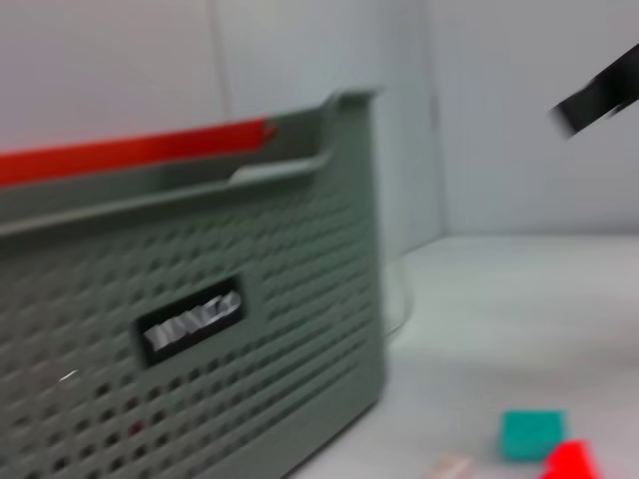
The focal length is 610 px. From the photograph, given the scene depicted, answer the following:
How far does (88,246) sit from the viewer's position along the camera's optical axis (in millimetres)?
230

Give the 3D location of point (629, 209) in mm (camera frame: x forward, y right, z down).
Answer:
(751, 387, -42)

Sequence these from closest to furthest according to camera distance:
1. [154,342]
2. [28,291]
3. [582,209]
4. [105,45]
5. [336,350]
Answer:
[28,291]
[154,342]
[336,350]
[105,45]
[582,209]

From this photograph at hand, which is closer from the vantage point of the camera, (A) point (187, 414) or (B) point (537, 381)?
(A) point (187, 414)

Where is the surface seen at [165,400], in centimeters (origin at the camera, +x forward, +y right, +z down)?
(25.7, -6.2, 6.6)

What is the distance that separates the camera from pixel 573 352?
0.431 meters

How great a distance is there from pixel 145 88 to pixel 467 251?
454mm

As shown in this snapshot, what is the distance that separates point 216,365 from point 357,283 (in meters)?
0.115

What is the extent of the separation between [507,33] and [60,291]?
71.8 cm

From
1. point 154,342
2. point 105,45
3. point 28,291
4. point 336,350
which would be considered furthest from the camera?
point 105,45

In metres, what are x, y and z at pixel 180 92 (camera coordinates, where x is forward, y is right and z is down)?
(0.556, -0.121, -0.138)

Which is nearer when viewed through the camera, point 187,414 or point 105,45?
point 187,414

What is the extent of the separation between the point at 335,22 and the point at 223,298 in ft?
1.705

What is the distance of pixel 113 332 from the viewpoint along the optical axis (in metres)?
0.239

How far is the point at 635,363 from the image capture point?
400 millimetres

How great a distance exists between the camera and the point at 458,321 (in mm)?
531

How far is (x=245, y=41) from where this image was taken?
61.0 centimetres

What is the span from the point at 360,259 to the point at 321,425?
0.319 ft

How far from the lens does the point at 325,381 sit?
0.338 meters

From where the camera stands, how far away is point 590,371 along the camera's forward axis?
39.9 cm

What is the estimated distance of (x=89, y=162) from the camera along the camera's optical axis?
485 mm

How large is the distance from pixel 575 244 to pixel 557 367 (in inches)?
14.44

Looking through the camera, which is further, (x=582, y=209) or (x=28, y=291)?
(x=582, y=209)
